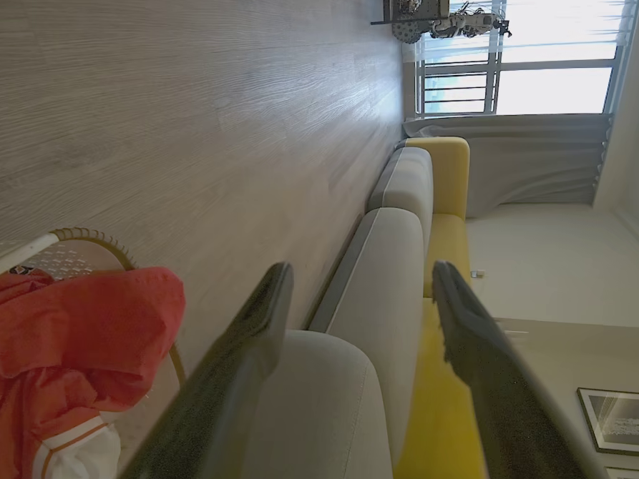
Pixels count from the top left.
Using depth, how far is pixel <262, 108> from pixel <497, 30> (m)?
=> A string stretched from pixel <262, 108> to pixel <497, 30> would measure 2.99 meters.
For this image, determine the depth of pixel <627, 455>. Use m.
=> Pixel <627, 455> is at a depth of 1.66 meters.
Which is closer to the camera if you compare pixel <566, 354> and pixel <262, 108>?
=> Of pixel <262, 108> and pixel <566, 354>, the one nearer the lens is pixel <262, 108>.
Work out how far pixel <185, 150> is from the camera's viewpoint. Use m.
=> The camera's distance to pixel <185, 150> comes out to 0.68 meters.
Out of pixel <310, 455> and pixel <542, 100>, which is closer in?
=> Comparing how far pixel <310, 455> and pixel <542, 100> are from the camera, the nearer is pixel <310, 455>.
